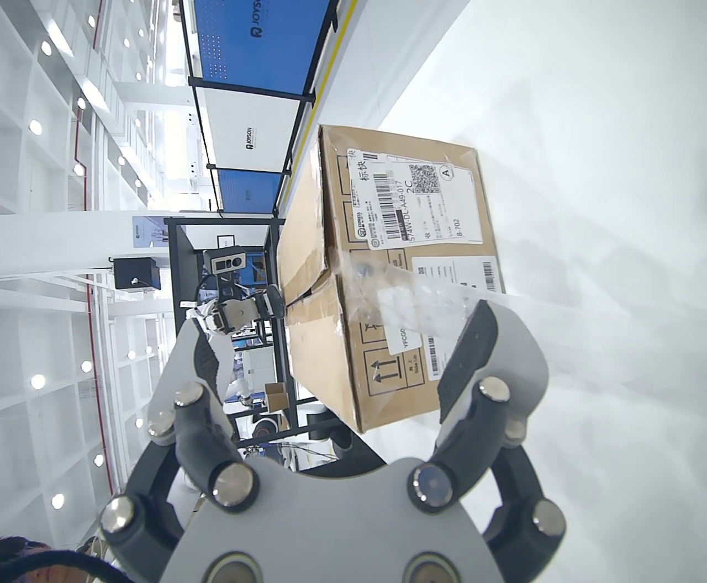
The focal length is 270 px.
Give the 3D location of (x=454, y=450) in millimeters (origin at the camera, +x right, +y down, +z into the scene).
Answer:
(27, 39, 66)

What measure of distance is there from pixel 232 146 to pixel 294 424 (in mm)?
3108

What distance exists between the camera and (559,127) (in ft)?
0.611

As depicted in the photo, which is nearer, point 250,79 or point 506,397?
point 506,397

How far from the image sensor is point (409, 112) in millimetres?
349

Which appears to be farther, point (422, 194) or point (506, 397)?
point (422, 194)

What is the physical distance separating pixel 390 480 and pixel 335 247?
0.160m

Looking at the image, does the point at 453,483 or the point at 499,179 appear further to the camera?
the point at 499,179

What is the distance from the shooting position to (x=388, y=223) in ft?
0.694

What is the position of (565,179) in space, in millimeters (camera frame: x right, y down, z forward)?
(167, -87, 189)

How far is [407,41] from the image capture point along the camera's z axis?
1.234 m

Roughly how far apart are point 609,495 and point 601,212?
0.207m

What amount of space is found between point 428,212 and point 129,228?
419.0 cm

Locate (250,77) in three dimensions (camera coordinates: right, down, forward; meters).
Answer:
(-0.793, -1.841, 2.138)

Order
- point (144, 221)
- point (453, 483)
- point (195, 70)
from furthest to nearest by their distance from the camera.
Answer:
1. point (144, 221)
2. point (195, 70)
3. point (453, 483)

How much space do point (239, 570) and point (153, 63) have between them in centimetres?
641.9

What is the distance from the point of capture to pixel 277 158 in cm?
321.3

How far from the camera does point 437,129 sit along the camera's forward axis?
306mm

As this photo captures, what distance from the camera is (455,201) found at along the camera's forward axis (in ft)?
0.779

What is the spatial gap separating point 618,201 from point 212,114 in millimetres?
3208

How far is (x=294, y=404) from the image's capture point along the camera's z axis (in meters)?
0.981

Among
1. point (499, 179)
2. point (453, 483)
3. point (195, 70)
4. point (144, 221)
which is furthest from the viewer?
point (144, 221)

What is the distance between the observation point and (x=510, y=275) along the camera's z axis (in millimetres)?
242
